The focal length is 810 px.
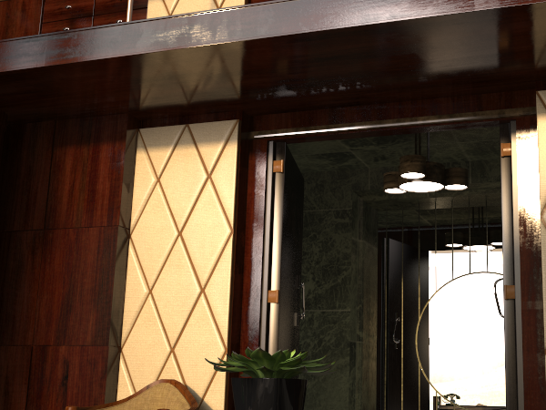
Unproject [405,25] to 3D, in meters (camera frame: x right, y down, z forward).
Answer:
(0.52, -0.71, 3.17)

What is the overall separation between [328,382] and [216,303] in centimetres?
163

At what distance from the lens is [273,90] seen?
3936mm

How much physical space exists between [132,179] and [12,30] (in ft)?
4.56

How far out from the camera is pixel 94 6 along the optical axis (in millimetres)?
4818

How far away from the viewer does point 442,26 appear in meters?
3.16

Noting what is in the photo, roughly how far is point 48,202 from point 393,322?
2.48 metres

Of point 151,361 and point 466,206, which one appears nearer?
point 151,361

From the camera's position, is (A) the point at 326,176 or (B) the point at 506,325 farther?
(A) the point at 326,176

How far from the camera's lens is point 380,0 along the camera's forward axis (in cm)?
319

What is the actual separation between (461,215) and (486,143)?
80 cm

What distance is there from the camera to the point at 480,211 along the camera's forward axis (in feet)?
18.1

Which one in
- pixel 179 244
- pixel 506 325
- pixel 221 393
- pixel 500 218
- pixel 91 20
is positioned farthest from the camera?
pixel 500 218

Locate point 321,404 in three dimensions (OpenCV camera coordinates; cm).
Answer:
(32, 132, 533)

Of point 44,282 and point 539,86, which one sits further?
point 44,282

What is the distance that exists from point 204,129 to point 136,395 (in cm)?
138

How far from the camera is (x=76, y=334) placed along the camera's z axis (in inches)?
164

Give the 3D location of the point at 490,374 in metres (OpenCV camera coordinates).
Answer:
(1.44, 1.12, 5.24)

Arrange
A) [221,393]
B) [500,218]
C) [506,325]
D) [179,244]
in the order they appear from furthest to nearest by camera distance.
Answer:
[500,218]
[179,244]
[221,393]
[506,325]

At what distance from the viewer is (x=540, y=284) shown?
11.6 ft

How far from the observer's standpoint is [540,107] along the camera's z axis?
3582mm

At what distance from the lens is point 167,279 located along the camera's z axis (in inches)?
163

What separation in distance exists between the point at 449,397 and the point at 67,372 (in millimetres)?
2540
